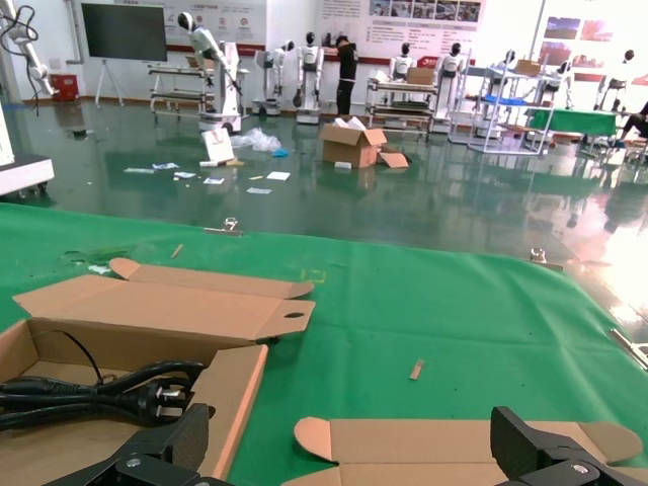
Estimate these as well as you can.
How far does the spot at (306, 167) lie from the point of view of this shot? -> 405.6 centimetres
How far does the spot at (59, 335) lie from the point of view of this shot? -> 39.9 centimetres
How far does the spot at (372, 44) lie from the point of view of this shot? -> 543.3 centimetres
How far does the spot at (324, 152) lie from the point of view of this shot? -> 436.5 centimetres
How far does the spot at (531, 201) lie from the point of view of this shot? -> 352.1 centimetres
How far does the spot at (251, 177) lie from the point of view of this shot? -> 367.4 centimetres
